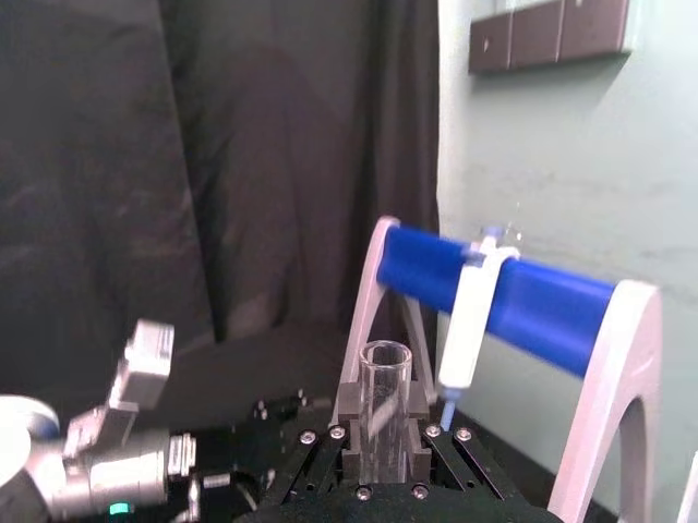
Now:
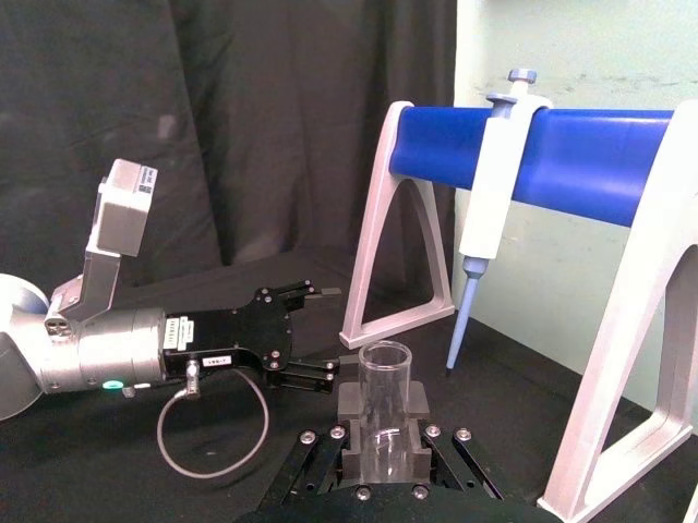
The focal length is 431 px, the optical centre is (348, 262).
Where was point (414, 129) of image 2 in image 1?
[400, 248]
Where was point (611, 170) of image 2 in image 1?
[567, 325]
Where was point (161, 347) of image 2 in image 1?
[166, 470]
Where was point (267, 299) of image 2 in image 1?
[263, 415]
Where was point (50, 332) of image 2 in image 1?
[66, 465]
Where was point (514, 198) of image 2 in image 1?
[488, 331]
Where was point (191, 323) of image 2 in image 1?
[193, 442]
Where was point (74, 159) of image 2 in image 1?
[79, 249]
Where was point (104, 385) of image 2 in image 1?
[110, 508]
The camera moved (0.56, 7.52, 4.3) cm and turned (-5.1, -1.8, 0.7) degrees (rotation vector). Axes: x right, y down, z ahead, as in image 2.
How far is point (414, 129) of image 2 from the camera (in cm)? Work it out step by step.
Match in image 1: (400, 248)
Lens distortion: small
With the camera's turn undone = (400, 248) rotated by (5.1, 1.8, -0.7) degrees = (414, 209)
Shift in y = 209 − 129 = 80 px
Pixels from centre = 209 − 262 = -53 px
Depth = (focal length × move down − pixels from centre × move ahead) ÷ shift = (431 × 7.52 − (-53) × 4.3) ÷ 80 = (3241.12 − (-227.9)) ÷ 80 = 3469.02 ÷ 80 = 43.4 cm
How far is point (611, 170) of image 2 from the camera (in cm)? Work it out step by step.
Match in image 1: (567, 325)
Lens distortion: small
With the camera's turn undone = (567, 325) rotated by (5.1, 1.8, -0.7) degrees = (583, 284)
Shift in y = 284 − 170 = 114 px
Pixels from centre = 284 − 262 = 22 px
Depth = (focal length × move down − pixels from centre × move ahead) ÷ shift = (431 × 7.52 − 22 × 4.3) ÷ 114 = (3241.12 − 94.6) ÷ 114 = 3146.52 ÷ 114 = 27.6 cm
